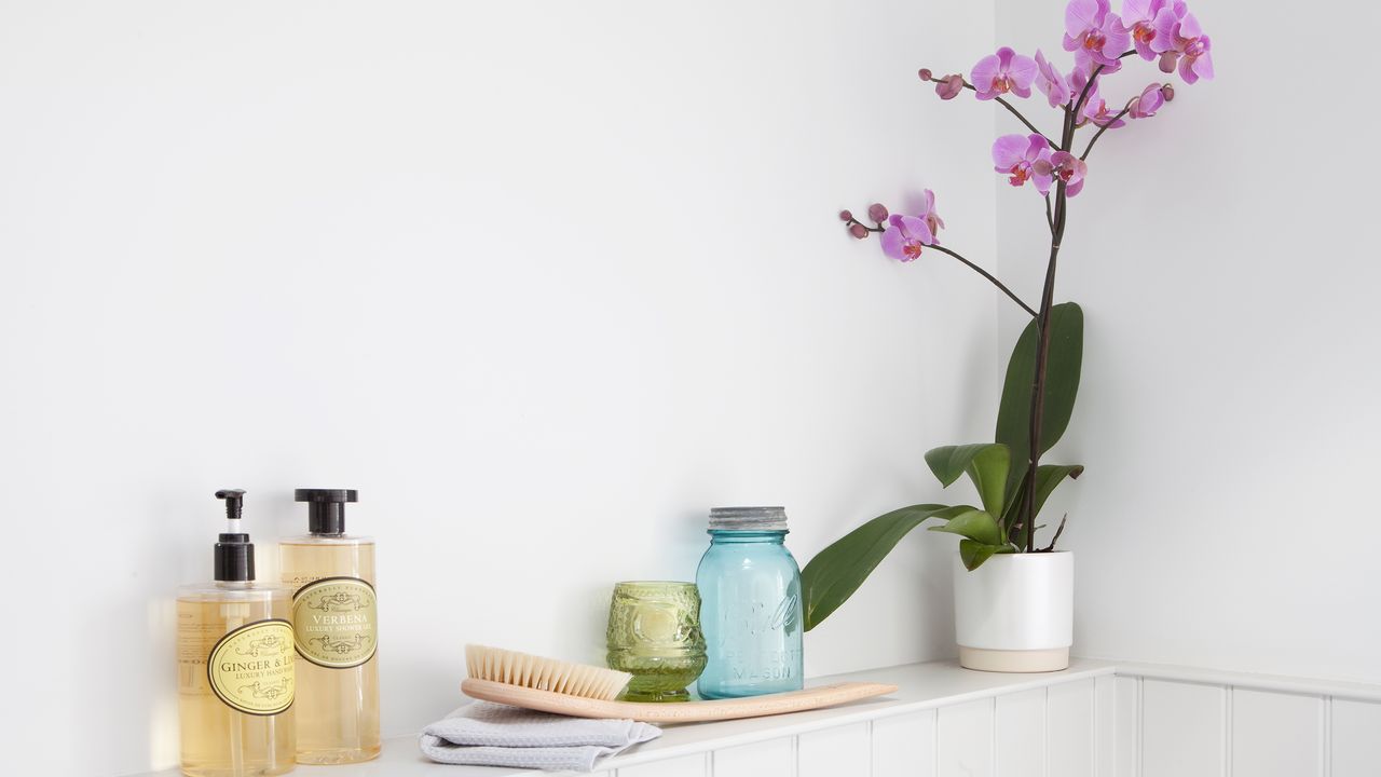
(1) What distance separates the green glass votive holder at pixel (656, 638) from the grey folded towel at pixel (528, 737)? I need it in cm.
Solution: About 21.3 cm, straight-line.
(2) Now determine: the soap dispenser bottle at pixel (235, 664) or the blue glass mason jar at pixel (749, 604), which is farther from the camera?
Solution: My answer is the blue glass mason jar.
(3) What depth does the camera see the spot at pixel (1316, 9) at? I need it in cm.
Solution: It's 183.8 cm away.
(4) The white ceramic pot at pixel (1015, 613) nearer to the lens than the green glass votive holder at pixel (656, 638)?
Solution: Nope.
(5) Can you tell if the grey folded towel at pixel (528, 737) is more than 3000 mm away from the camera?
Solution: Nope.
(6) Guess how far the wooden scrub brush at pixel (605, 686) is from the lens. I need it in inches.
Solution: Somewhere near 59.1 in.
